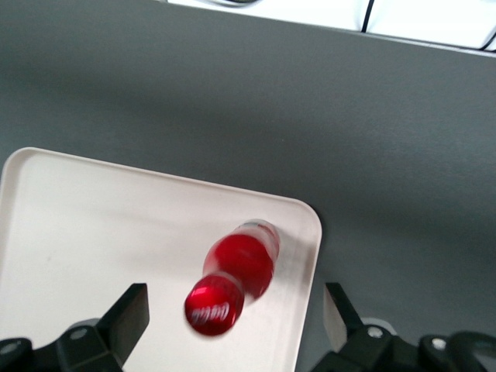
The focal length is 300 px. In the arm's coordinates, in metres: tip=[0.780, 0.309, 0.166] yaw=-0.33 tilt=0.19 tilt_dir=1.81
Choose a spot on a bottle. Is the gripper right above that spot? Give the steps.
Bottle: pixel (240, 261)
Where the gripper would land: (235, 284)
Gap right in the image ~ -0.002 m
Gap up in the image ~ 0.003 m
Image right, in the arm's axes = (cos(yaw), sin(yaw)) = (cos(-0.33), sin(-0.33)) = (0.946, -0.324)
Image up, in the arm's axes = (-sin(yaw), cos(yaw)) = (0.324, 0.946)
Move = gap right * image right + gap up * image up = -0.002 * (0.946, -0.324) + 0.003 * (0.324, 0.946) = (-0.001, 0.003) m
Target = tip + move = (0.780, 0.309) + (-0.001, 0.003) = (0.779, 0.312) m
Length of the move = sqrt((-0.001)**2 + 0.003**2) = 0.003 m
Lined up (within 0.02 m)? 0.003 < 0.02, so yes
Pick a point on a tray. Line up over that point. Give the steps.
Tray: pixel (90, 228)
Where the gripper would land: (235, 284)
Gap right in the image ~ -0.200 m
Gap up in the image ~ 0.013 m
Image right, in the arm's axes = (cos(yaw), sin(yaw)) = (cos(-0.33), sin(-0.33)) = (0.946, -0.324)
Image up, in the arm's axes = (-sin(yaw), cos(yaw)) = (0.324, 0.946)
Move = gap right * image right + gap up * image up = -0.200 * (0.946, -0.324) + 0.013 * (0.324, 0.946) = (-0.185, 0.077) m
Target = tip + move = (0.780, 0.309) + (-0.185, 0.077) = (0.595, 0.386) m
Length of the move = sqrt((-0.185)**2 + 0.077**2) = 0.200 m
Lined up before moving (within 0.02 m)? 0.200 >= 0.02, so no
